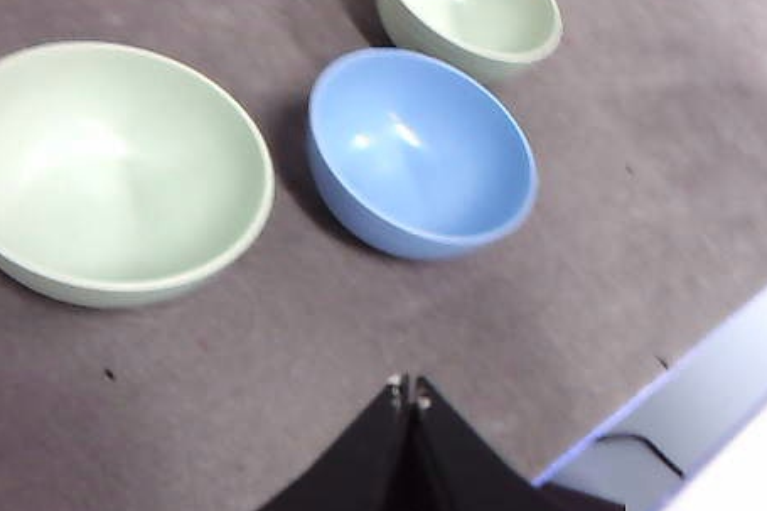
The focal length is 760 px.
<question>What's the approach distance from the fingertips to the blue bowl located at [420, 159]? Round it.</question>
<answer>36cm</answer>
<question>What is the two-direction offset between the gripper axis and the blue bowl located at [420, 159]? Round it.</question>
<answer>right by 1cm, down by 5cm</answer>
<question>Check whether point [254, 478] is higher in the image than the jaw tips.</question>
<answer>no</answer>
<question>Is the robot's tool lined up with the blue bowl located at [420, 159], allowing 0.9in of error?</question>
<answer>no</answer>
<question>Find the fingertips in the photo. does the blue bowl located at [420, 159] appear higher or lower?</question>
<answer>higher</answer>
